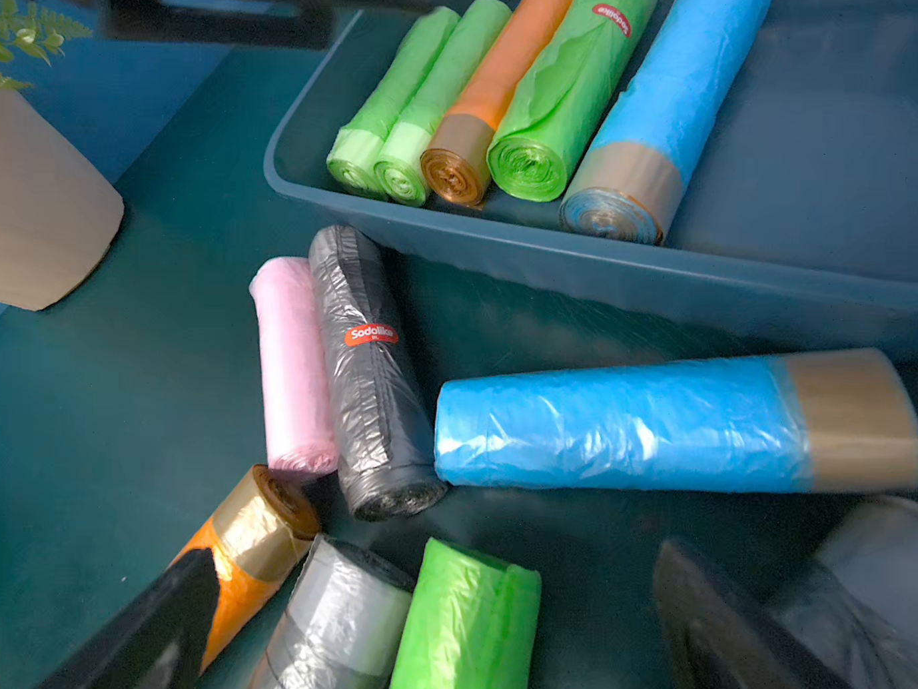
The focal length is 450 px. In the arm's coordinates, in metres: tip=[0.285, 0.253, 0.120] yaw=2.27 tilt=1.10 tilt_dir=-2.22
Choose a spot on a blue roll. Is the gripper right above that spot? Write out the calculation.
Blue roll: pixel (669, 83)
Spot straight below the gripper: (516, 612)
Offset right in the picture ≈ 0.099 m
Offset up in the picture ≈ 0.196 m
Picture right, in the arm's axes = (cos(yaw), sin(yaw)) = (cos(2.27), sin(2.27)) = (-0.644, 0.765)
Picture up, in the arm's axes = (-sin(yaw), cos(yaw)) = (-0.765, -0.644)
Move = offset right * picture right + offset up * picture up = 0.099 * (-0.644, 0.765) + 0.196 * (-0.765, -0.644) = (-0.214, -0.050) m
New position = tip + move = (0.285, 0.253) + (-0.214, -0.050) = (0.071, 0.203) m
Length of the move = sqrt((-0.214)^2 + (-0.050)^2) = 0.220 m
Lined up (within 0.02 m)? 0.220 >= 0.02, so no
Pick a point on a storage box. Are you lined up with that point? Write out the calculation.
Storage box: pixel (538, 270)
Spot straight below the gripper: (516, 612)
Offset right in the picture ≈ 0.026 m
Offset up in the picture ≈ 0.124 m
Picture right, in the arm's axes = (cos(yaw), sin(yaw)) = (cos(2.27), sin(2.27)) = (-0.644, 0.765)
Picture up, in the arm's axes = (-sin(yaw), cos(yaw)) = (-0.765, -0.644)
Move = offset right * picture right + offset up * picture up = 0.026 * (-0.644, 0.765) + 0.124 * (-0.765, -0.644) = (-0.112, -0.060) m
New position = tip + move = (0.285, 0.253) + (-0.112, -0.060) = (0.173, 0.193) m
Length of the move = sqrt((-0.112)^2 + (-0.060)^2) = 0.127 m
Lined up (within 0.02 m)? 0.127 >= 0.02, so no
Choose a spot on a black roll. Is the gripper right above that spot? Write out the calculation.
Black roll: pixel (374, 396)
Spot straight below the gripper: (516, 612)
Offset right in the picture ≈ -0.054 m
Offset up in the picture ≈ 0.080 m
Picture right, in the arm's axes = (cos(yaw), sin(yaw)) = (cos(2.27), sin(2.27)) = (-0.644, 0.765)
Picture up, in the arm's axes = (-sin(yaw), cos(yaw)) = (-0.765, -0.644)
Move = offset right * picture right + offset up * picture up = -0.054 * (-0.644, 0.765) + 0.080 * (-0.765, -0.644) = (-0.026, -0.093) m
New position = tip + move = (0.285, 0.253) + (-0.026, -0.093) = (0.259, 0.160) m
Length of the move = sqrt((-0.026)^2 + (-0.093)^2) = 0.097 m
Lined up (within 0.02 m)? 0.097 >= 0.02, so no
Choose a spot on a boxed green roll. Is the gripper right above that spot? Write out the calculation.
Boxed green roll: pixel (574, 78)
Spot straight below the gripper: (516, 612)
Offset right in the picture ≈ 0.061 m
Offset up in the picture ≈ 0.220 m
Picture right, in the arm's axes = (cos(yaw), sin(yaw)) = (cos(2.27), sin(2.27)) = (-0.644, 0.765)
Picture up, in the arm's axes = (-sin(yaw), cos(yaw)) = (-0.765, -0.644)
Move = offset right * picture right + offset up * picture up = 0.061 * (-0.644, 0.765) + 0.220 * (-0.765, -0.644) = (-0.208, -0.095) m
New position = tip + move = (0.285, 0.253) + (-0.208, -0.095) = (0.077, 0.158) m
Length of the move = sqrt((-0.208)^2 + (-0.095)^2) = 0.229 m
Lined up (within 0.02 m)? 0.229 >= 0.02, so no
